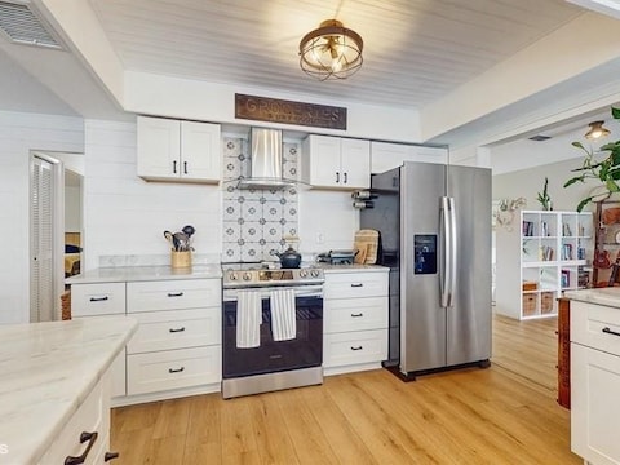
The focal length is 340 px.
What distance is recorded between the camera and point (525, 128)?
2865 millimetres

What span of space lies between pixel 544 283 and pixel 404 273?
3.73m

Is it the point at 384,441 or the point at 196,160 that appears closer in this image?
the point at 384,441

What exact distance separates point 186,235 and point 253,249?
648 millimetres

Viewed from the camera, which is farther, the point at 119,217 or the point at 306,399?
the point at 119,217

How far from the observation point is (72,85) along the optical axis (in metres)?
2.30

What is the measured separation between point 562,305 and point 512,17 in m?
1.93

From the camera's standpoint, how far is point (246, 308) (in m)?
2.59

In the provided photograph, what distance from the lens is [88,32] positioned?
1.94m

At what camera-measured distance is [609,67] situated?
2.03m

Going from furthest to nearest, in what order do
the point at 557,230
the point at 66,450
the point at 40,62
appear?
the point at 557,230, the point at 40,62, the point at 66,450

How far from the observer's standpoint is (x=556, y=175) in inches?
230

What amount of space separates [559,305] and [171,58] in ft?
11.0

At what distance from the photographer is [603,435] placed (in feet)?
5.34

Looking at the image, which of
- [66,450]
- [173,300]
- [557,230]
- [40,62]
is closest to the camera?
[66,450]

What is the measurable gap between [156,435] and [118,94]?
2.39 m

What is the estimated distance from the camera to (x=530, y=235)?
16.7 ft

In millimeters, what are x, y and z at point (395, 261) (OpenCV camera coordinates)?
(760, 258, 3005)

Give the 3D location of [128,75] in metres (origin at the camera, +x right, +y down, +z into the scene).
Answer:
(-1.44, -1.25, 2.70)

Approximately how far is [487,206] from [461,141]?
855mm

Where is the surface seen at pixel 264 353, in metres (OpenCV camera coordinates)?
(-0.36, 0.94, 2.65)

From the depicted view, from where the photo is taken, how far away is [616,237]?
5131 mm

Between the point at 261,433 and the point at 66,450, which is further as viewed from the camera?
the point at 261,433
